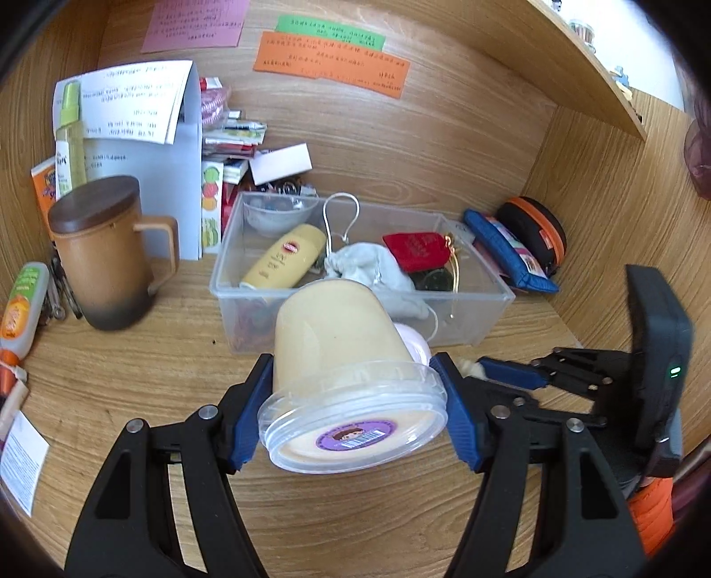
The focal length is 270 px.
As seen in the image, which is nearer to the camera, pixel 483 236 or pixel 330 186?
pixel 330 186

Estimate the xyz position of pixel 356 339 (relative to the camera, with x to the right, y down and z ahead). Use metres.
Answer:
(0.000, 0.017, 0.090)

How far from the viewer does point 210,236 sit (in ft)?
0.908

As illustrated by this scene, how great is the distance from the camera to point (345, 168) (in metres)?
0.384

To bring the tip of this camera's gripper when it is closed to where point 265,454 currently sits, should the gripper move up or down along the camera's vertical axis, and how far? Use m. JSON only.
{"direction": "down", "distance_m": 0.075}

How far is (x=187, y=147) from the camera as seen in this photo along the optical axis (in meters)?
0.199

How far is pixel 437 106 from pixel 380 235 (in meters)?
0.233

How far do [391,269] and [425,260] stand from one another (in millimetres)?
38

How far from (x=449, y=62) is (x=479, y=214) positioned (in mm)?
276

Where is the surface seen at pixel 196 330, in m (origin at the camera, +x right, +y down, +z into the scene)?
(-0.139, 0.037, 0.208)

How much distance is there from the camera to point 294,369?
0.290 ft

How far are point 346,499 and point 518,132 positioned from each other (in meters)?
0.580

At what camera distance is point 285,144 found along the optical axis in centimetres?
33.9

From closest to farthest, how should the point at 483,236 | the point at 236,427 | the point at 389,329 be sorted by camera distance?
the point at 236,427, the point at 389,329, the point at 483,236

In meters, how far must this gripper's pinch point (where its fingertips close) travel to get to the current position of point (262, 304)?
0.075

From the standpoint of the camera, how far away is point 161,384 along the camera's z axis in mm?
160

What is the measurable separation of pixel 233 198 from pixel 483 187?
1.410 ft

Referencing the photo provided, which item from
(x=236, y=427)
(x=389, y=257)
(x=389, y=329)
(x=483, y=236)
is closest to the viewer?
(x=236, y=427)

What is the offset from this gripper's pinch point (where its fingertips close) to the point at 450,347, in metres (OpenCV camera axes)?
(0.100, 0.028, 0.140)

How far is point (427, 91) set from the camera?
321 millimetres

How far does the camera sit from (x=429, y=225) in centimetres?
34.7

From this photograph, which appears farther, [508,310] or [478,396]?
[508,310]

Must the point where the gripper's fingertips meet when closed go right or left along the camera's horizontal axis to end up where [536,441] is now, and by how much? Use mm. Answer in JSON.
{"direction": "right", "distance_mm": 54}

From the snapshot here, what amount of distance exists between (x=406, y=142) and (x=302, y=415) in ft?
1.352

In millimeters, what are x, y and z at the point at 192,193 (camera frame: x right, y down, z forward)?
(-168, -98, 234)

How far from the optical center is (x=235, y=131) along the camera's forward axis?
0.782 feet

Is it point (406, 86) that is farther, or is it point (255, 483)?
point (406, 86)
